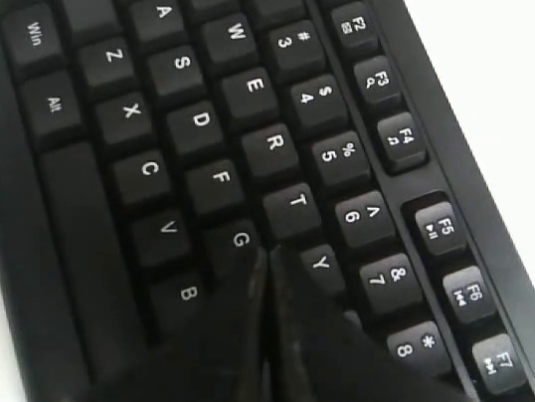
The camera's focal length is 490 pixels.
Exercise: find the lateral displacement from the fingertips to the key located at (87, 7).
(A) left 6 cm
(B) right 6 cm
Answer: (A)
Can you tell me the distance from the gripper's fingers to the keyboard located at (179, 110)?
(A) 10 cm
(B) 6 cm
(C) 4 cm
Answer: (B)
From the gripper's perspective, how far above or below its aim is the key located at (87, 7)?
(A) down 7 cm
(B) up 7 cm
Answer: (B)
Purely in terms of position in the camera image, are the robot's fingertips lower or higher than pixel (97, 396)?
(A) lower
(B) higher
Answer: (B)
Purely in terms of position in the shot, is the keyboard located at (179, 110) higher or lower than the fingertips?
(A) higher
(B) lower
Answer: (A)
